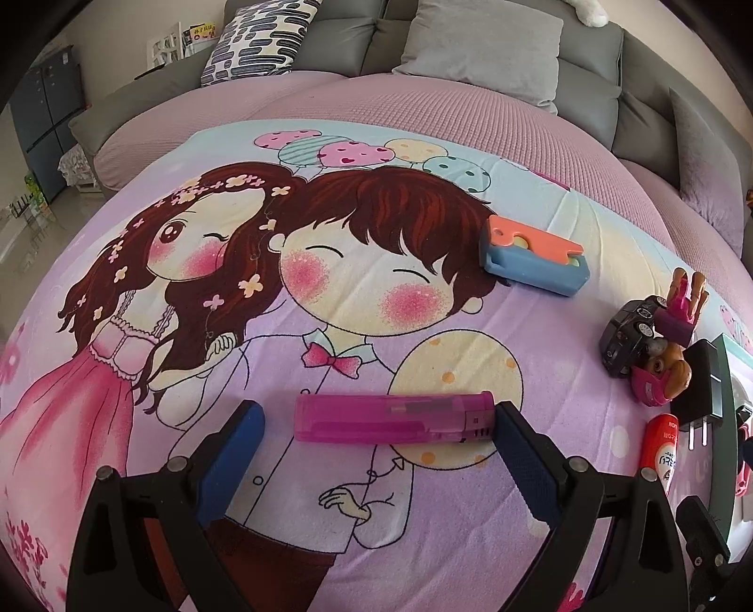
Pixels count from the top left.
Operator: is the pink lighter over 2 in wide
Robot: No.
Operator: Could you figure out which of the cartoon-printed blanket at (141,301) and the pink lighter is farther away?
Robot: The cartoon-printed blanket.
Operator: What is the Euclidean distance between the orange-and-blue block toy at (534,261) and the cartoon-printed blanket? Report lengths in inches.
Robot: 8.8 in.
